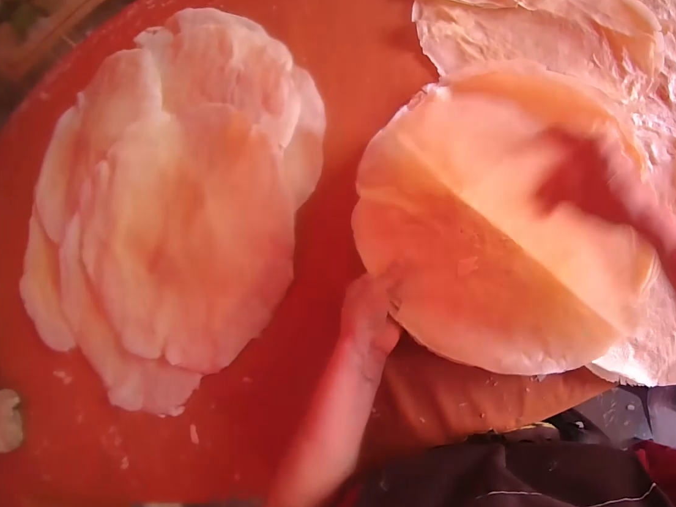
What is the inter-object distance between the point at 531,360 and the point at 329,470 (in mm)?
226

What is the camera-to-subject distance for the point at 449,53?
17.14 inches

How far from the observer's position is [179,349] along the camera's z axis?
45.4 centimetres

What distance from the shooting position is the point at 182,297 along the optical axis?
0.449m

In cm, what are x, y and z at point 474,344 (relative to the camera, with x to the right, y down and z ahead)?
(13.4, 9.2, 35.0)

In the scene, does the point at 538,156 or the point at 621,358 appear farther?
the point at 621,358

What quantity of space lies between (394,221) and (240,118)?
0.242 m

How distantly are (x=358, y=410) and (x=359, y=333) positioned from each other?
75 millimetres

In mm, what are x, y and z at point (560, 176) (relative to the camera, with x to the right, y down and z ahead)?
(183, -66, 270)

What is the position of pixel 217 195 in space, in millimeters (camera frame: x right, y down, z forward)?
(-151, -70, 444)

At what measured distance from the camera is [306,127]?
444 millimetres

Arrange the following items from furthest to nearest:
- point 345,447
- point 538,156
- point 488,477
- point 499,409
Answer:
point 499,409
point 345,447
point 538,156
point 488,477

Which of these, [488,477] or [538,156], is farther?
[538,156]

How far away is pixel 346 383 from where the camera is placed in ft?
1.096

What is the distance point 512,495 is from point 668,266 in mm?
209

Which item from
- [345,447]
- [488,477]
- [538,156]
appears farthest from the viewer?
[345,447]

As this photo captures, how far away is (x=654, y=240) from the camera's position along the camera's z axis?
203 mm

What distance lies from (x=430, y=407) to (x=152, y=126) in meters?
0.542

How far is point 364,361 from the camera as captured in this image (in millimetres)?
341

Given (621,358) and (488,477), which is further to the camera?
(621,358)

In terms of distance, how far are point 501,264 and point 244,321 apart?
30.0 centimetres

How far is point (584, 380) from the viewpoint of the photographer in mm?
353

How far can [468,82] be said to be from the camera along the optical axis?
416 millimetres
